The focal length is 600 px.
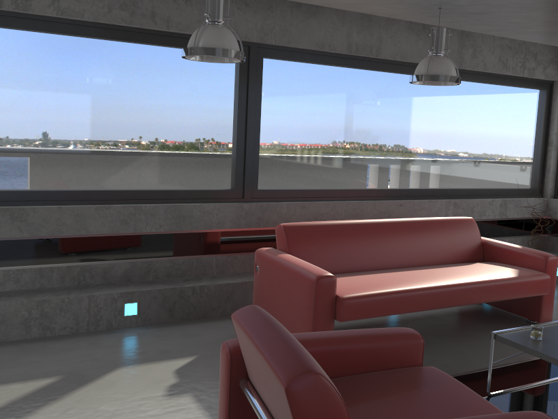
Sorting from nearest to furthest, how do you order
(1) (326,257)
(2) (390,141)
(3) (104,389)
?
(3) (104,389)
(1) (326,257)
(2) (390,141)

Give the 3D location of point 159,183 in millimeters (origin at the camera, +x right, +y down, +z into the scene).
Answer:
(-1070, -229, 5438)

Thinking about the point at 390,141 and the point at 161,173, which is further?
the point at 390,141

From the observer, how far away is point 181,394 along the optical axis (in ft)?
12.5

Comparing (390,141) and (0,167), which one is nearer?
(0,167)

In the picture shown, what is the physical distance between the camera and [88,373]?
4.08 meters

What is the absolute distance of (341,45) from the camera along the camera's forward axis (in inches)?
234

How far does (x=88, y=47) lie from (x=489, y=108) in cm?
465

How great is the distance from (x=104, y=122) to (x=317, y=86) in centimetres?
213

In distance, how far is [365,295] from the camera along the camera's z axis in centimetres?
438

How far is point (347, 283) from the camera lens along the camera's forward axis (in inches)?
183

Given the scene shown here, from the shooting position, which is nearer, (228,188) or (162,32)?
(162,32)

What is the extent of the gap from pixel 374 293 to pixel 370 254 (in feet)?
3.13

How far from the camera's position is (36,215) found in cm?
486

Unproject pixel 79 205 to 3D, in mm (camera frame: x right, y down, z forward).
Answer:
(-1654, -38, 5073)

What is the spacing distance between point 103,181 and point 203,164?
2.99ft

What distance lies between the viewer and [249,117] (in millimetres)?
5670

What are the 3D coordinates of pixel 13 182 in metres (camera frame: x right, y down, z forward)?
(-2.12, -0.22, 4.89)

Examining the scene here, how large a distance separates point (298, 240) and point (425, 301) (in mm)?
1150

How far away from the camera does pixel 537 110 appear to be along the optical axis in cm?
756

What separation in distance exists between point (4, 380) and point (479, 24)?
4.50 m

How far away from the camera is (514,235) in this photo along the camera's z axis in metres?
7.46

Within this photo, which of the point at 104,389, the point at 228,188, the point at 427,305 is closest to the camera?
the point at 104,389
